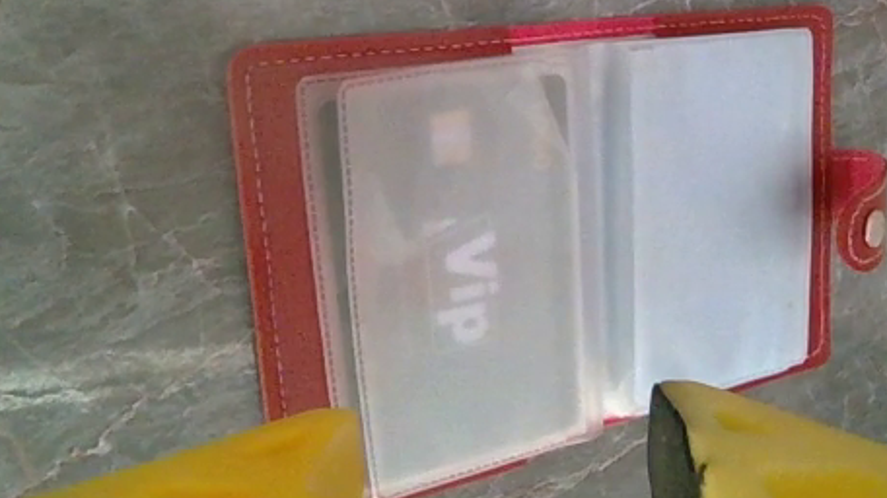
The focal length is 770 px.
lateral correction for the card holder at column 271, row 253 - left
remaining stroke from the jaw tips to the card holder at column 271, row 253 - 0.056 m
